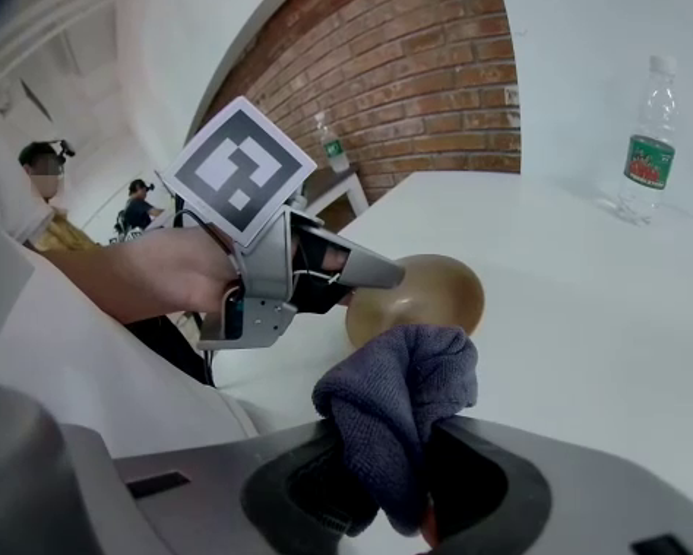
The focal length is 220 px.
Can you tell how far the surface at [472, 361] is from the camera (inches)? Looks like 3.6 in.
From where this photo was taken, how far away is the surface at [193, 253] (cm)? I'd say 14.4 cm.
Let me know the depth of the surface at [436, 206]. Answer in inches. The surface at [436, 206] sits about 14.0 in away.
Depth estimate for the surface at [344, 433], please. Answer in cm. Depth: 7.5 cm.
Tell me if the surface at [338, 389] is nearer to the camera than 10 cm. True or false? true
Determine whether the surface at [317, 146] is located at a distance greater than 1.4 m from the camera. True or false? false
